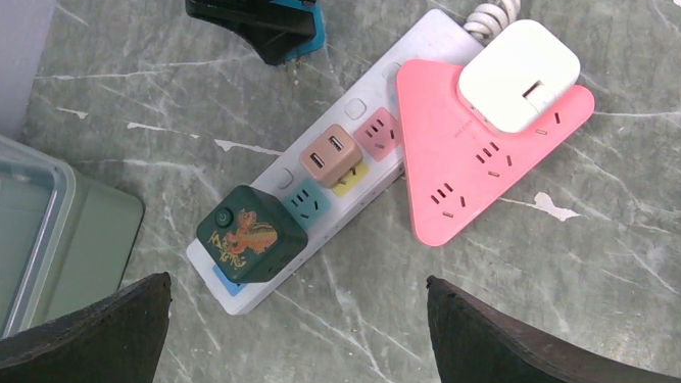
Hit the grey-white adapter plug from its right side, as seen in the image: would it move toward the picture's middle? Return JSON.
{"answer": "yes"}
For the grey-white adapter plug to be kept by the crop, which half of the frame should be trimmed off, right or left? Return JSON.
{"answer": "left"}
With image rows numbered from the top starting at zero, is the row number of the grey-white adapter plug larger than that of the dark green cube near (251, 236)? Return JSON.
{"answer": "no"}
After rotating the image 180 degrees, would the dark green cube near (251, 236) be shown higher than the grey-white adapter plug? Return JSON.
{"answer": "yes"}
